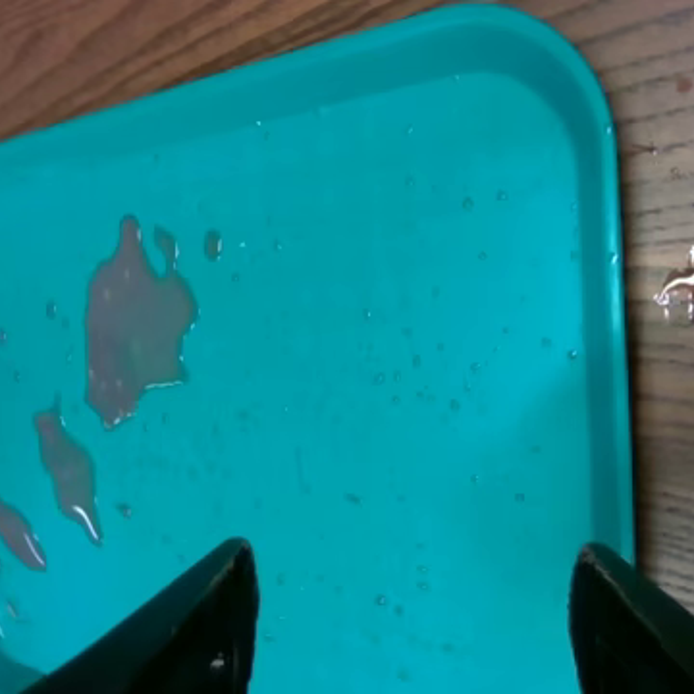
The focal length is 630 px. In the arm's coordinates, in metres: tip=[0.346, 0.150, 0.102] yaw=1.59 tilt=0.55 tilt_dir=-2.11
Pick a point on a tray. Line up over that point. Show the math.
Tray: at (255, 288)
Where the gripper would land: (575, 414)
Offset right in the picture ≈ -0.126 m
Offset up in the picture ≈ 0.033 m
Picture right, in the arm's axes = (cos(yaw), sin(yaw)) = (cos(1.59), sin(1.59)) = (-0.019, 1.000)
Picture up, in the arm's axes = (-sin(yaw), cos(yaw)) = (-1.000, -0.019)
Move = offset right · picture right + offset up · picture up = -0.126 · (-0.019, 1.000) + 0.033 · (-1.000, -0.019) = (-0.031, -0.127) m
New position = tip + move = (0.346, 0.150) + (-0.031, -0.127) = (0.315, 0.023) m
Distance to move = √((-0.031)² + (-0.127)²) = 0.131 m
Lined up before moving (within 0.02 m)? 0.131 ≥ 0.02, so no
